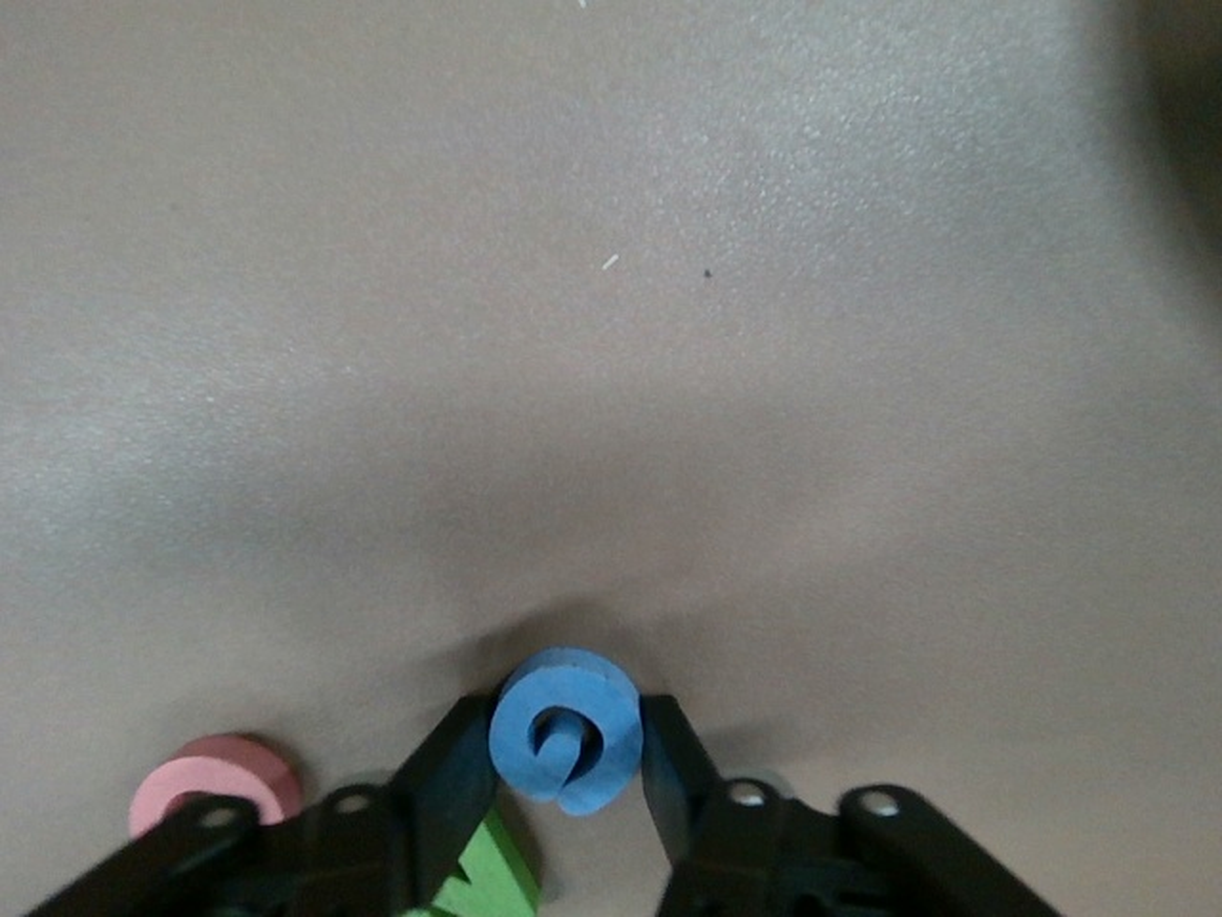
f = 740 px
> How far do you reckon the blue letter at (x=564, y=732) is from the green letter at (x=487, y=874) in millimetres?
37
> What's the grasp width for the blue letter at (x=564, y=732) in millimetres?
30
